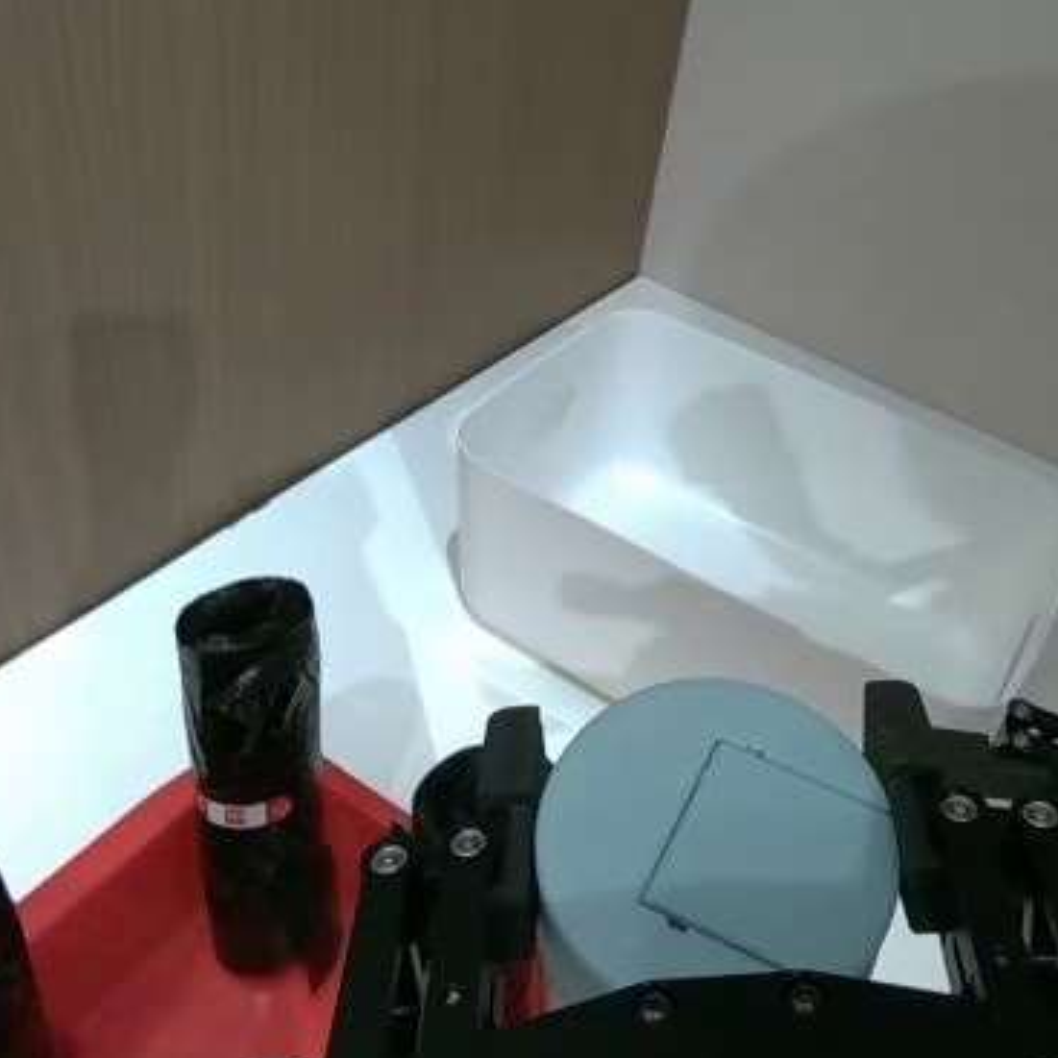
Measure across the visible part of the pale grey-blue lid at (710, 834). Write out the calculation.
Actual size ~ 5.0 cm
Edge pixels: (533, 851), (889, 817)
Apparent size = sqrt((889 - 533)**2 + (851 - 817)**2) = 358 px
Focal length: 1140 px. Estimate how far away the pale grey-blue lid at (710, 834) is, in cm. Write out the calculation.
Depth = focal length * actual size / apparent size = 1140 * 5.0 / 358 = 15.9 cm
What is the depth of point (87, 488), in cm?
55.2
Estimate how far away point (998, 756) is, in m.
0.283
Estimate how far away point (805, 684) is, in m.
0.509
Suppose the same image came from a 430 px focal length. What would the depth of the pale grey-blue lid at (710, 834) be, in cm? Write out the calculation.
Depth = focal length * actual size / apparent size = 430 * 5.0 / 358 = 6.0 cm
